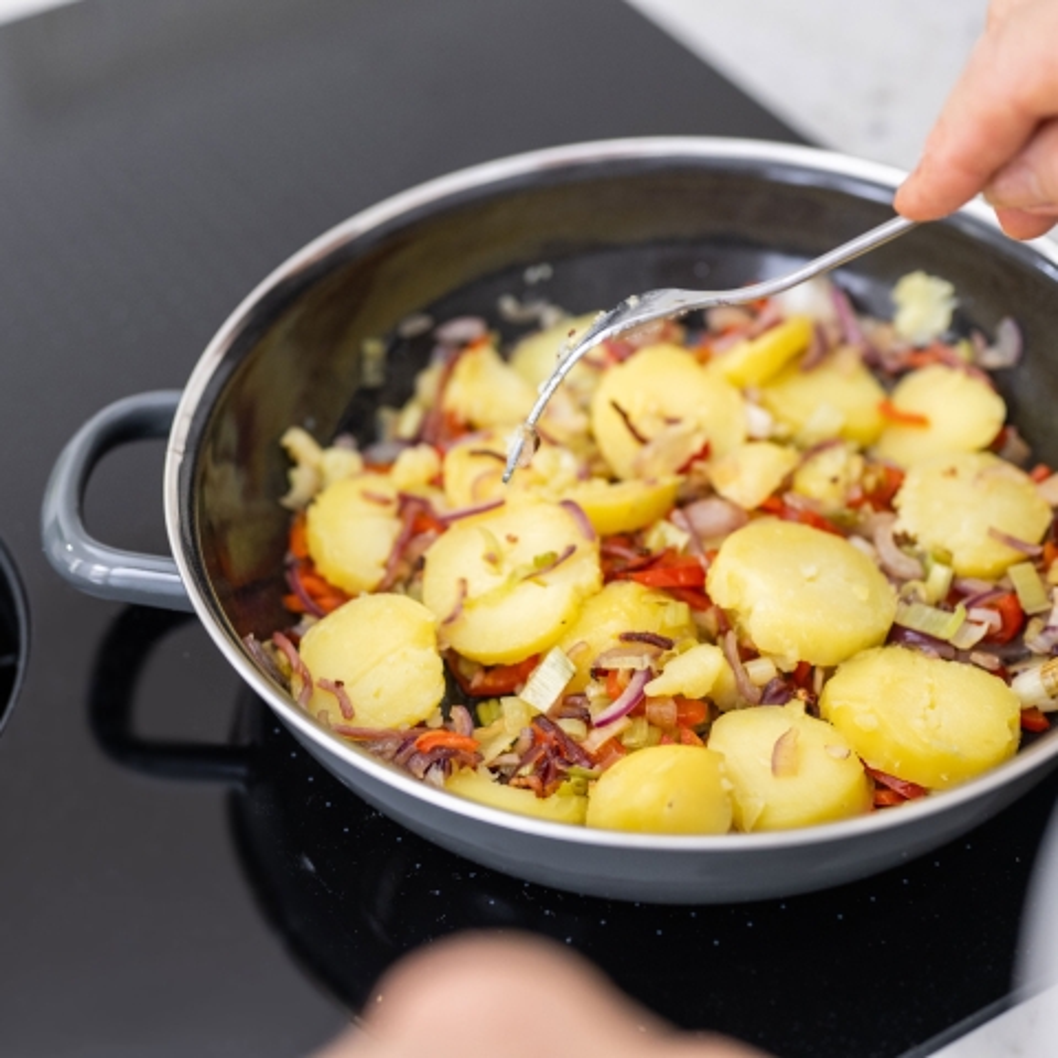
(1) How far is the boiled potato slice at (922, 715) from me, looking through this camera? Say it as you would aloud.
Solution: forty-nine centimetres
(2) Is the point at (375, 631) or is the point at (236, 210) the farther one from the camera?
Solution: the point at (236, 210)
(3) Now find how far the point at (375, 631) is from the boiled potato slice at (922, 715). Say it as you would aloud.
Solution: fifteen centimetres
